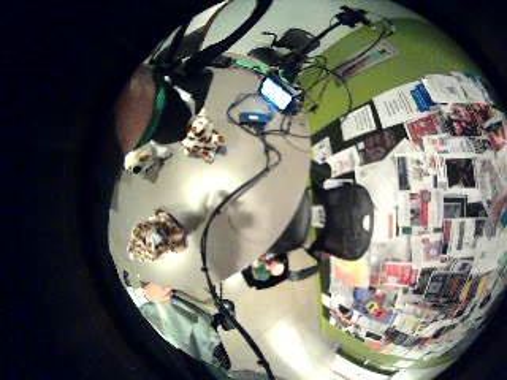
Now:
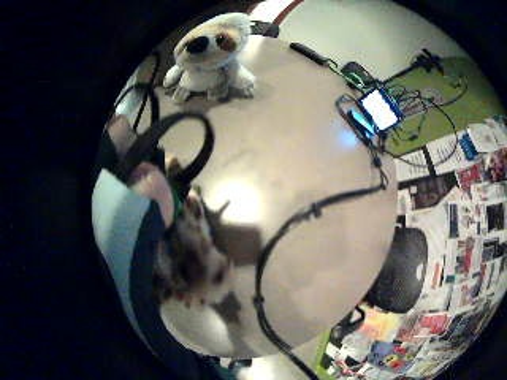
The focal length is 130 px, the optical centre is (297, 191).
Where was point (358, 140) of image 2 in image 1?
[247, 135]
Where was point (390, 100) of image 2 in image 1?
[282, 83]
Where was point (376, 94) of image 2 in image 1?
[268, 81]
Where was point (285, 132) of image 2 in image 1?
[187, 165]
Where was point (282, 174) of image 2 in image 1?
[190, 190]
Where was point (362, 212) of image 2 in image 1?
[248, 192]
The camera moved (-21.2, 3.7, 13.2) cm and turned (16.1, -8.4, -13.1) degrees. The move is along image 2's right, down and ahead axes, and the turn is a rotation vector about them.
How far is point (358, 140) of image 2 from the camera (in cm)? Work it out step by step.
Match in image 1: (247, 135)
Lens distortion: too large to triangulate
Estimated depth ≈ 27.4 cm
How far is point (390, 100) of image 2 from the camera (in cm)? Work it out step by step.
Match in image 1: (282, 83)
Lens distortion: too large to triangulate
Estimated depth ≈ 25.3 cm
